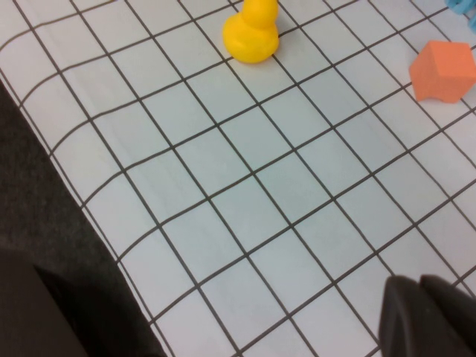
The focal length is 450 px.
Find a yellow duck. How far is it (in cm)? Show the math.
Location: (253, 33)
Endpoints: (222, 31), (277, 31)
Size in pixels = 277 - 222 = 55 px
Real size ≈ 4.5 cm
Distance = focal length * real size / size in pixels = 450 * 4.5 / 55 = 36.8 cm
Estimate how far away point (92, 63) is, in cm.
35.3
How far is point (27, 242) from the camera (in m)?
1.165
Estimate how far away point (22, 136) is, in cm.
126.4
